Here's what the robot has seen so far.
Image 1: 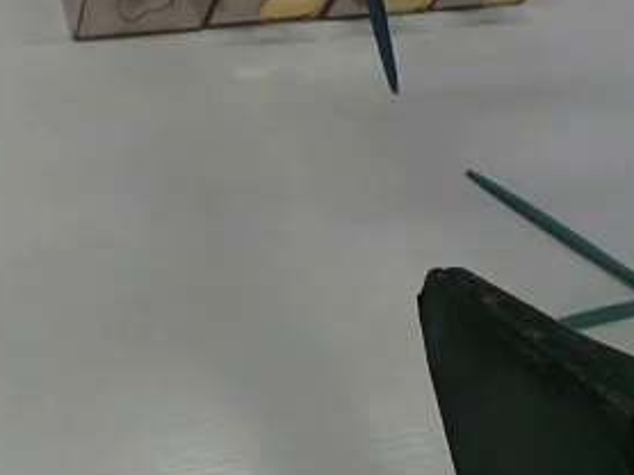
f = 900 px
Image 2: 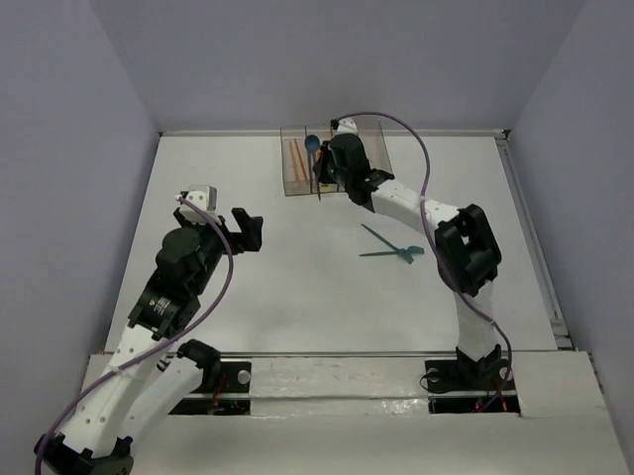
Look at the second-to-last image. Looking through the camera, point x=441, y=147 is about 52.7 centimeters away.
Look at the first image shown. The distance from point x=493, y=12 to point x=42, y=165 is 32.3 centimeters.
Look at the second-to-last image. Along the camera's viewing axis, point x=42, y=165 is 42.3 centimeters out.
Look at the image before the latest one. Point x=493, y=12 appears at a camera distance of 59.6 centimeters.
